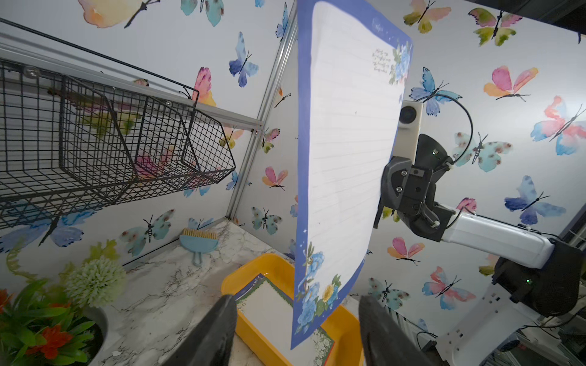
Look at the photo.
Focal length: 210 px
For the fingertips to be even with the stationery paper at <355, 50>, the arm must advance 8.7 centimetres.
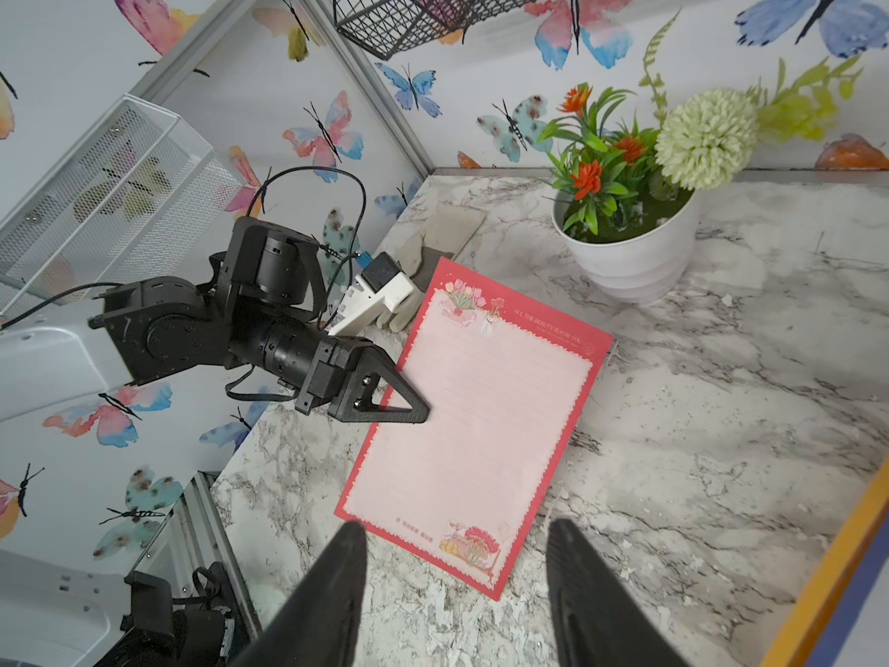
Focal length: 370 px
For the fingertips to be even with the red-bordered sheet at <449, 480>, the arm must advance 17.4 centimetres.
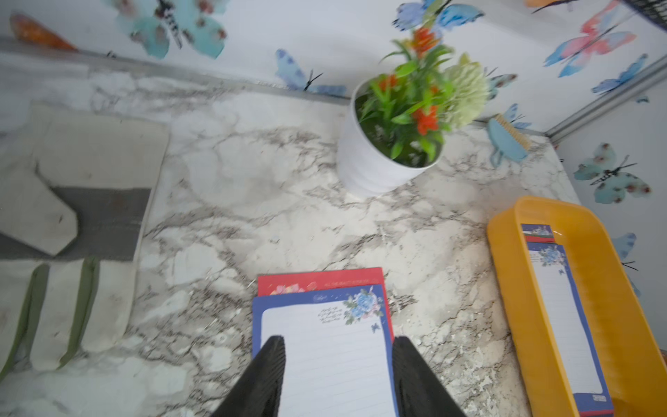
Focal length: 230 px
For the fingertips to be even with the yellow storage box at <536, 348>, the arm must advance 14.7 centimetres.
